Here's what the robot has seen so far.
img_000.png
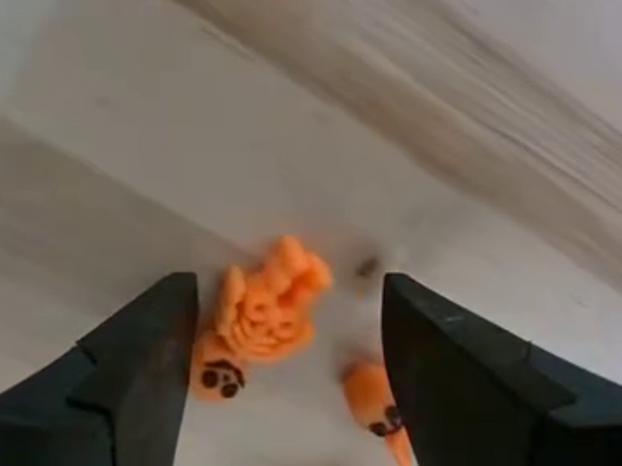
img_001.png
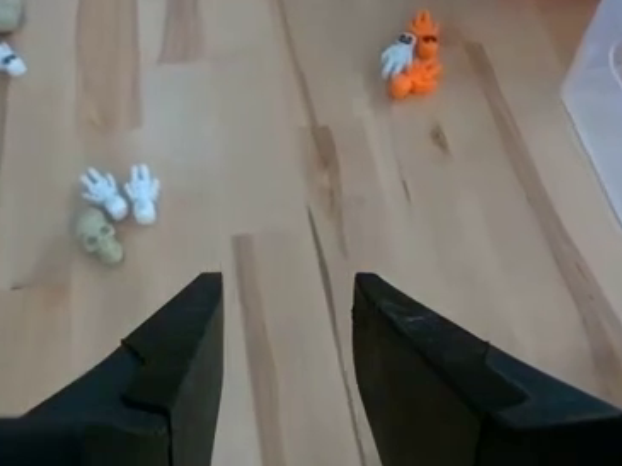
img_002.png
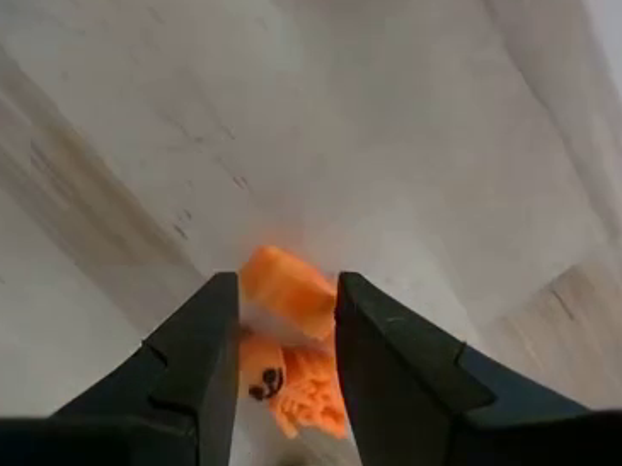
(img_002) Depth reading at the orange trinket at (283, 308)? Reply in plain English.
From where the picture was taken, the orange trinket at (283, 308) is about 11.7 centimetres away.

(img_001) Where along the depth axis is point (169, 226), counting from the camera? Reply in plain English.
Looking through the camera, point (169, 226) is about 29.9 centimetres away.

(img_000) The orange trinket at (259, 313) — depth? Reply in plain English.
From the lens, the orange trinket at (259, 313) is about 10.2 centimetres away.

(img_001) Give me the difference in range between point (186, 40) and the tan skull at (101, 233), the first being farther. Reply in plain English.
From the camera, point (186, 40) is more distant than the tan skull at (101, 233) by 7.6 centimetres.

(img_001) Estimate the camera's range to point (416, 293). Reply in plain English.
Point (416, 293) sits 29.1 centimetres from the camera.

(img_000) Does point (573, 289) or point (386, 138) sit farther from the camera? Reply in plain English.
Checking point (573, 289) against point (386, 138), the farther from the camera turns out to be point (573, 289).

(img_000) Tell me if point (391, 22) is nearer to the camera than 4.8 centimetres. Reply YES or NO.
NO

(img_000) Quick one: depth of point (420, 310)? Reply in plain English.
From where the picture was taken, point (420, 310) is about 9.1 centimetres away.

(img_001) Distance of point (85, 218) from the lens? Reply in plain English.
The distance between the lens and point (85, 218) is 28.2 centimetres.

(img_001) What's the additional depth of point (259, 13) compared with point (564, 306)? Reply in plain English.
The extra depth of point (259, 13) over point (564, 306) is 7.7 centimetres.

